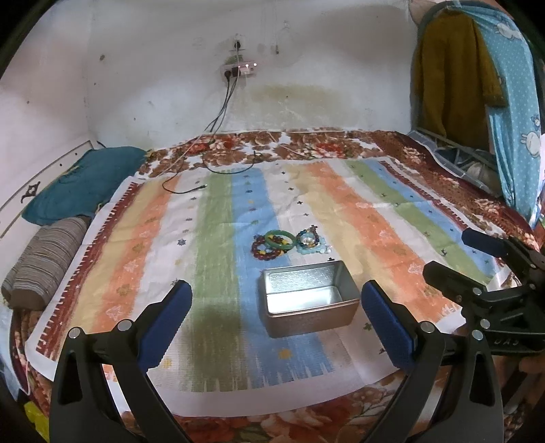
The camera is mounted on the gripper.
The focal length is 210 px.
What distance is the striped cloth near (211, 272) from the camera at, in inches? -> 15.9 in
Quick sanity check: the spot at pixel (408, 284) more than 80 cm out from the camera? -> No
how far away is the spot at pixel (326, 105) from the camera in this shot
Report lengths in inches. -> 40.7 in
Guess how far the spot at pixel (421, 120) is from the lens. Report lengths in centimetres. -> 102.4 cm
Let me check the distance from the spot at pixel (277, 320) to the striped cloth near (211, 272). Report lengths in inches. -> 7.6 in
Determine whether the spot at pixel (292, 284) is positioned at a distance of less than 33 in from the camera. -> Yes
